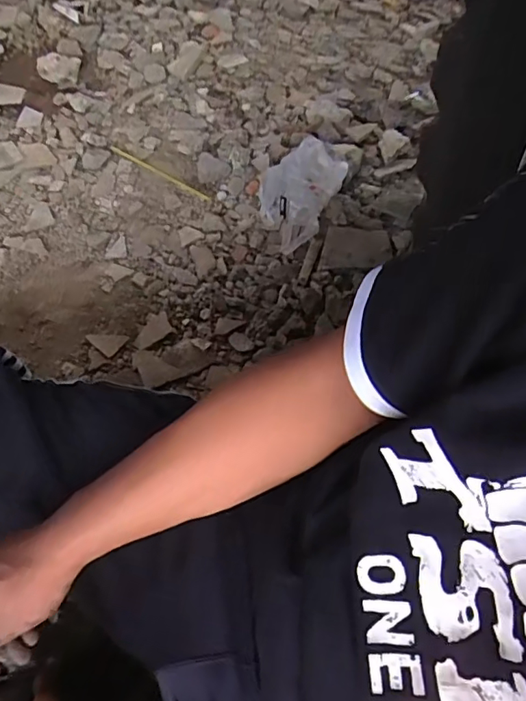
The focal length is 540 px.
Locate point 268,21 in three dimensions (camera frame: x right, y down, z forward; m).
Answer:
(0.013, -0.715, 1.170)

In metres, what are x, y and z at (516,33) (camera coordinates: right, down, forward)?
(0.207, -0.259, 0.441)

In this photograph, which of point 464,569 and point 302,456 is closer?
point 464,569

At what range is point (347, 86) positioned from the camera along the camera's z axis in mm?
1081

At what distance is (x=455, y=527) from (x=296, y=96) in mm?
988

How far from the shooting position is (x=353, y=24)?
3.876 feet

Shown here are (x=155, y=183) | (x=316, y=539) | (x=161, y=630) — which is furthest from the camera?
(x=155, y=183)

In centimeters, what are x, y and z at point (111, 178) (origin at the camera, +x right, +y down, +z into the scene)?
(-27.4, -31.1, 97.0)

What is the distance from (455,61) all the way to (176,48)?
803 mm

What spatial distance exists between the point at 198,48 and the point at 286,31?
0.194 metres

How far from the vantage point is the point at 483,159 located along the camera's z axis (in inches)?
23.99

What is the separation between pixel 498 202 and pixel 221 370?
1.796ft

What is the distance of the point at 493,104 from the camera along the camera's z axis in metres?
0.536

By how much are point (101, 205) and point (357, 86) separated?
1.845 feet

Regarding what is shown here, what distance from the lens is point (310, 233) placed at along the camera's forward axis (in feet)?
2.821

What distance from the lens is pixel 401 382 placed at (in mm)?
286

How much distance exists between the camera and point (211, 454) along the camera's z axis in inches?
15.77

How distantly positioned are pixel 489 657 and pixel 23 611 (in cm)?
32.1

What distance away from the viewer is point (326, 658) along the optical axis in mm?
321

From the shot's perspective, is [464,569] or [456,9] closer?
[464,569]

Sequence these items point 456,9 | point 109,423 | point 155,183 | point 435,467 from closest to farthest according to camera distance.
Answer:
point 435,467
point 109,423
point 155,183
point 456,9

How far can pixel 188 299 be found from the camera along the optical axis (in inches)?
32.27

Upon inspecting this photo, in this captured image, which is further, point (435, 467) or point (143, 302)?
point (143, 302)
